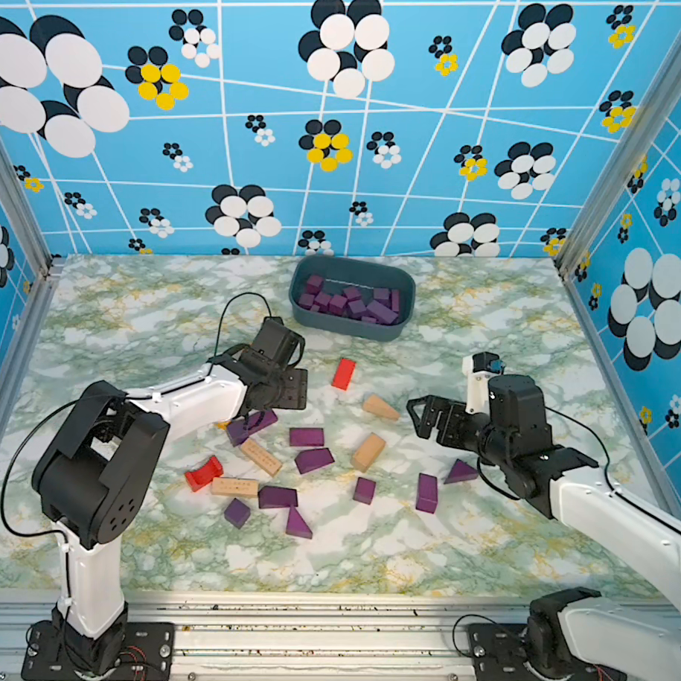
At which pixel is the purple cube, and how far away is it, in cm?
(365, 489), 88.0 cm
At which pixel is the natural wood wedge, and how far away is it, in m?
(374, 404), 0.977 m
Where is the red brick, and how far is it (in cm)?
(344, 371), 104.4 cm
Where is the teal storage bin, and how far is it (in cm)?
(356, 299), 112.3 cm
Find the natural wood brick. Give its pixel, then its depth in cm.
(371, 448), 92.9 cm
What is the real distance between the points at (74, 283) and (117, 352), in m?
0.217
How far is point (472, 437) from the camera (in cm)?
76.3
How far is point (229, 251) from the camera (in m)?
1.258
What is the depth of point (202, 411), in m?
0.612
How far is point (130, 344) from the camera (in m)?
1.096
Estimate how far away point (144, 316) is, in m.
1.140
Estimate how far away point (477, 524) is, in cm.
86.8
